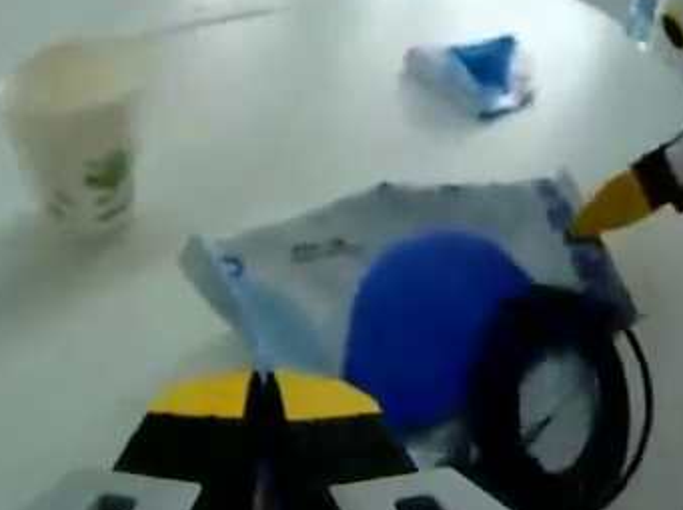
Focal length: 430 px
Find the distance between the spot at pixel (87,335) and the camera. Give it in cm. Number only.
15.2
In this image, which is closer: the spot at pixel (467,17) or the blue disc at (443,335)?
blue disc at (443,335)
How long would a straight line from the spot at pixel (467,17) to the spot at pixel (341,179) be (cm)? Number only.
51.5
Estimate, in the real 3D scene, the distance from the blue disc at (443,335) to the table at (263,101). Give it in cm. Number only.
21.8
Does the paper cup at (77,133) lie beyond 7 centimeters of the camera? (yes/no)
Yes
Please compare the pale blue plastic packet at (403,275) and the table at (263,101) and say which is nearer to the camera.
pale blue plastic packet
